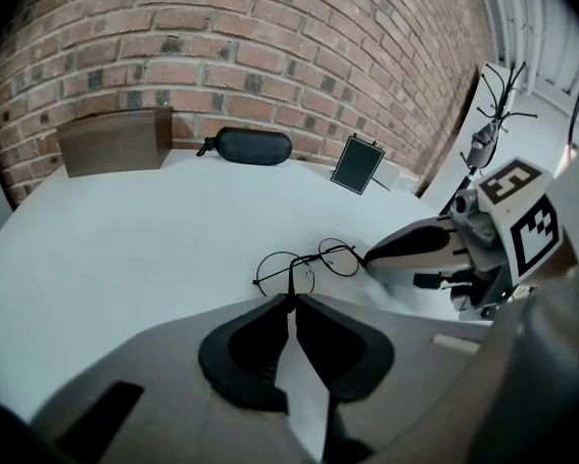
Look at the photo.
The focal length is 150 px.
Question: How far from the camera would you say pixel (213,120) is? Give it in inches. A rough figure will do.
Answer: 11

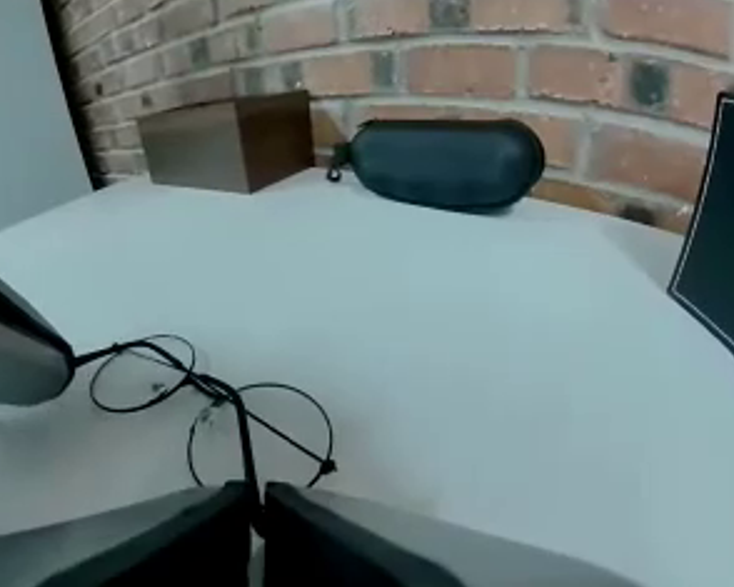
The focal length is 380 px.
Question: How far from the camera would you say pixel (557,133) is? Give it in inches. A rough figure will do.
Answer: 13

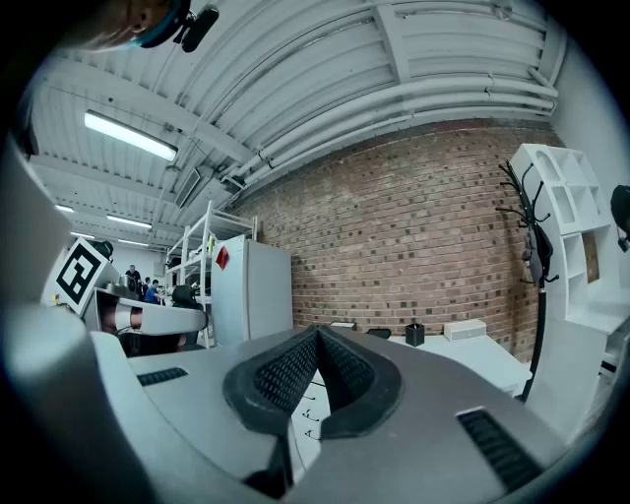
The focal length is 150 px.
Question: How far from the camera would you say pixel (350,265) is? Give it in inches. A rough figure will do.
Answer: 47

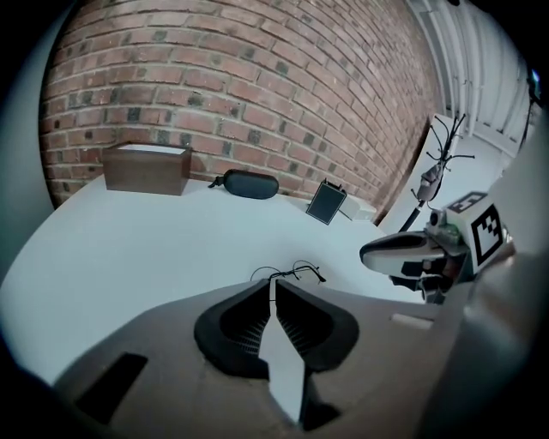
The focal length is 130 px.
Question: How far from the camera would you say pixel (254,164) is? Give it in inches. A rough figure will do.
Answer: 16

